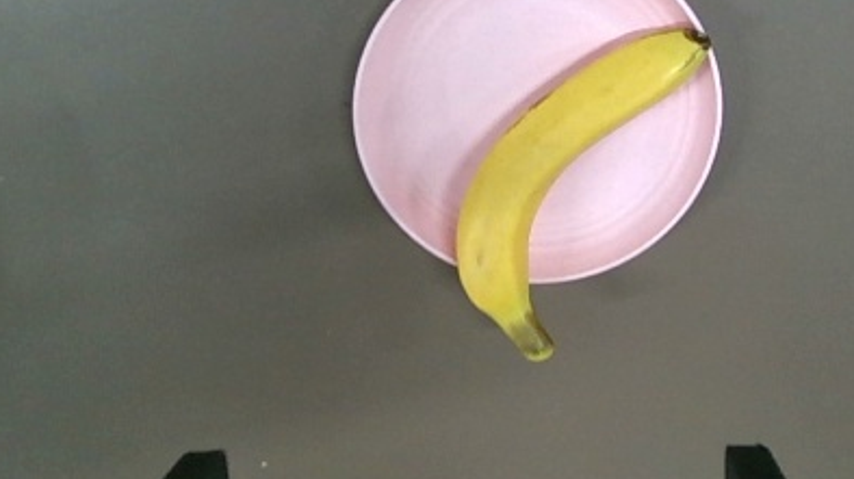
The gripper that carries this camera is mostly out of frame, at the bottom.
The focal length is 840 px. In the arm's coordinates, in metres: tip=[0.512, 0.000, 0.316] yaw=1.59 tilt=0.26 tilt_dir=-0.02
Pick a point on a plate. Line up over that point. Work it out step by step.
Plate: pixel (512, 11)
Where the gripper would land: (512, 56)
Error right in the picture ≈ 0.000 m
Error up in the picture ≈ 0.025 m
Picture right, in the arm's axes = (cos(yaw), sin(yaw)) = (cos(1.59), sin(1.59)) = (-0.019, 1.000)
Picture up, in the arm's axes = (-sin(yaw), cos(yaw)) = (-1.000, -0.019)
Move = error right × picture right + error up × picture up = 0.000 × (-0.019, 1.000) + 0.025 × (-1.000, -0.019) = (-0.025, 0.000) m
Goal = tip + move = (0.512, 0.000) + (-0.025, 0.000) = (0.487, 0.000) m
Distance to move = √((-0.025)² + 0.000²) = 0.025 m
Lined up before moving (within 0.02 m)? 0.025 ≥ 0.02, so no
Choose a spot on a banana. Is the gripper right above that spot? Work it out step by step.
Banana: pixel (627, 79)
Where the gripper would land: (512, 56)
Error right in the picture ≈ 0.059 m
Error up in the picture ≈ -0.003 m
Picture right, in the arm's axes = (cos(yaw), sin(yaw)) = (cos(1.59), sin(1.59)) = (-0.019, 1.000)
Picture up, in the arm's axes = (-sin(yaw), cos(yaw)) = (-1.000, -0.019)
Move = error right × picture right + error up × picture up = 0.059 × (-0.019, 1.000) + (-0.003) × (-1.000, -0.019) = (0.002, 0.059) m
Goal = tip + move = (0.512, 0.000) + (0.002, 0.059) = (0.514, 0.059) m
Distance to move = √(0.002² + 0.059²) = 0.059 m
Lined up (within 0.02 m)? 0.059 ≥ 0.02, so no
